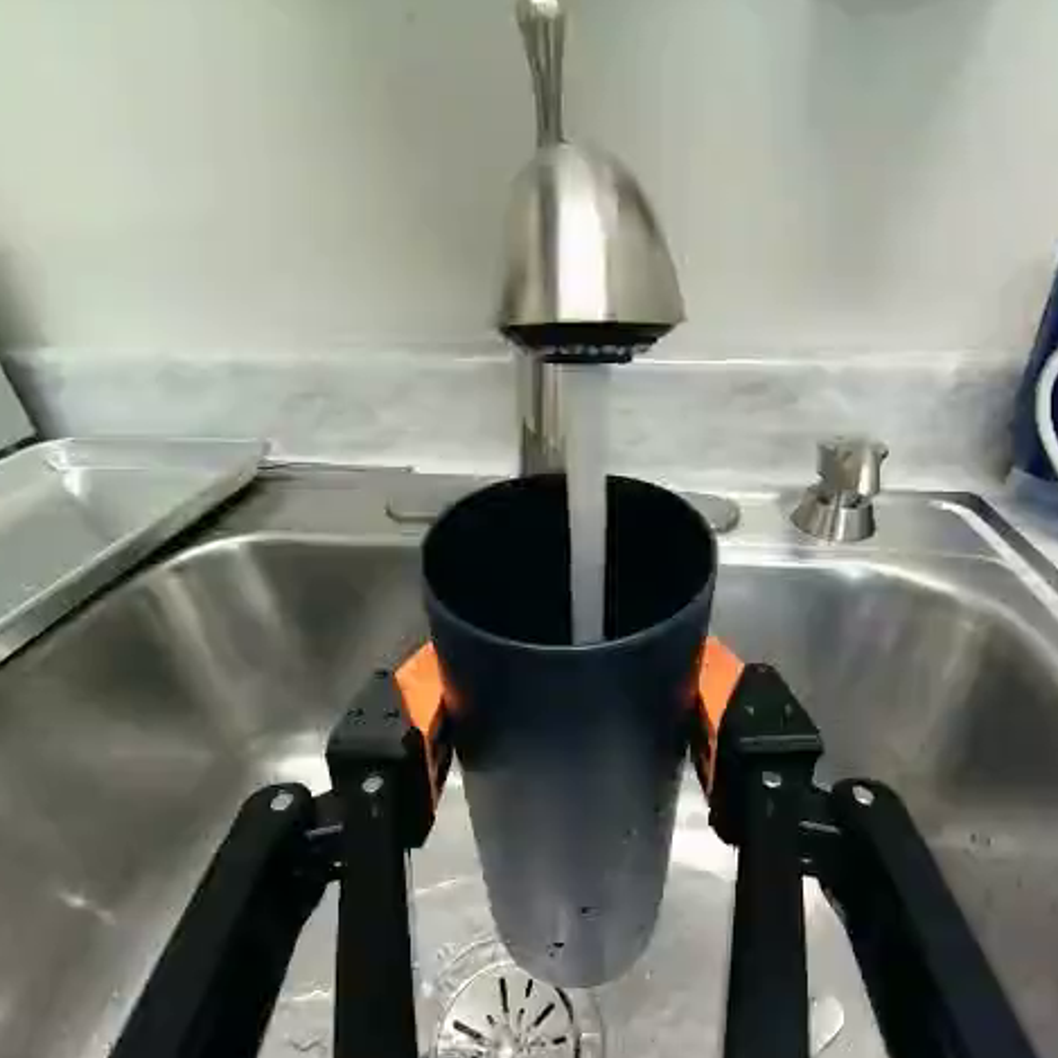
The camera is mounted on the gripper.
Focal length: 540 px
To retreat from the faucet, should a gripper at the image's centre head left or right in the picture? left
In a mirrored, selfie-style preview of this shot, which way from the drain is the faucet: left or right? left
